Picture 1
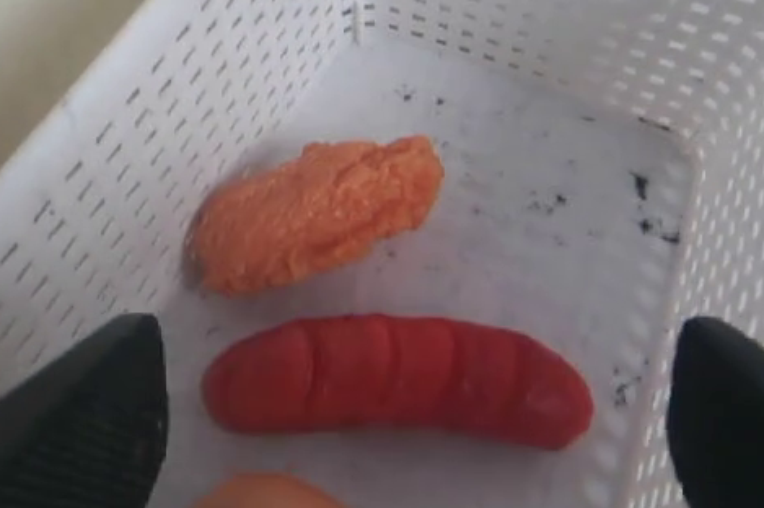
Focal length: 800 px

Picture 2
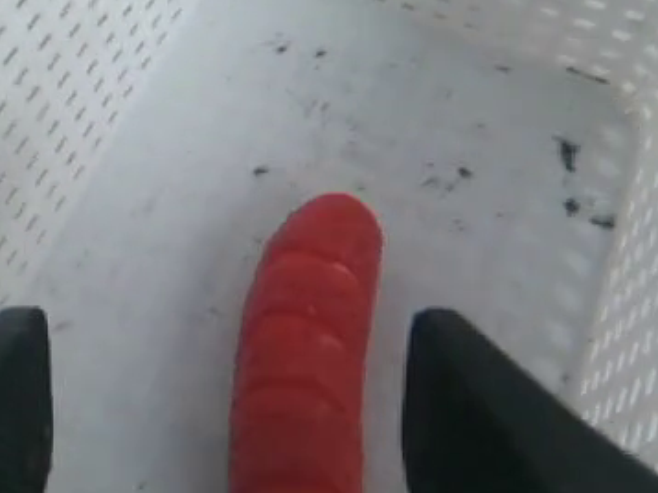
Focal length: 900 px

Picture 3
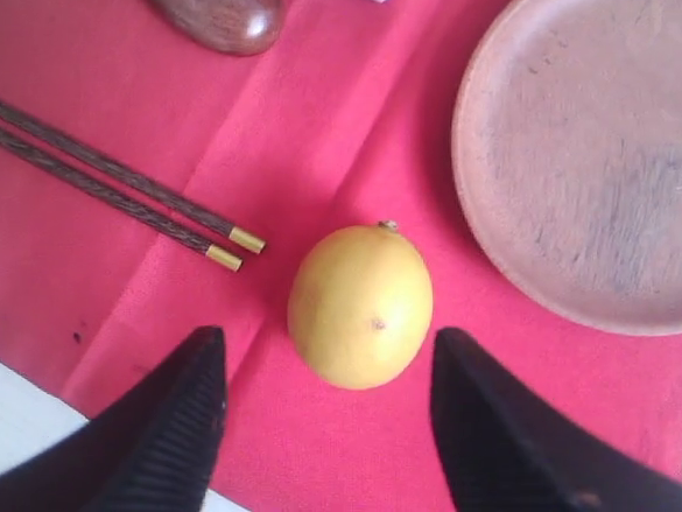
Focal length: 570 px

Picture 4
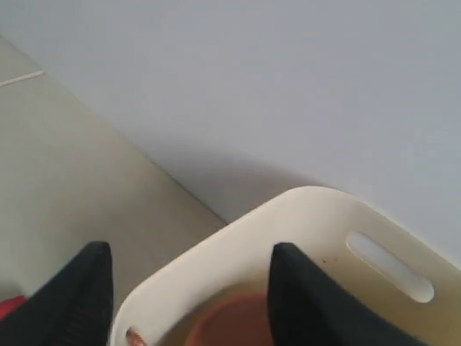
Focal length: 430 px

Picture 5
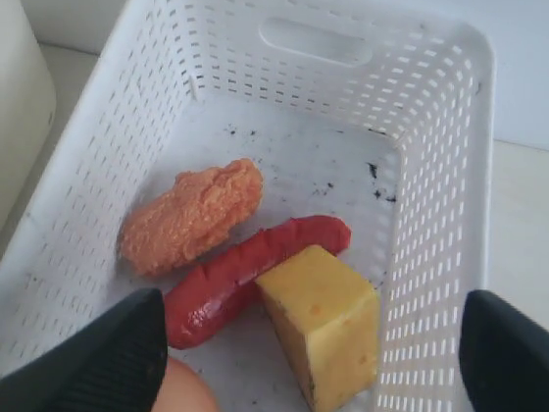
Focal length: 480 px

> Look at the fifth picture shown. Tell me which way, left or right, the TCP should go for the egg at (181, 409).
left
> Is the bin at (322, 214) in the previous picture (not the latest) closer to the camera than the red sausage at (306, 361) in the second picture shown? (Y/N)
N.
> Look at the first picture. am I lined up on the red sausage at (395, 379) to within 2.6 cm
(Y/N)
N.
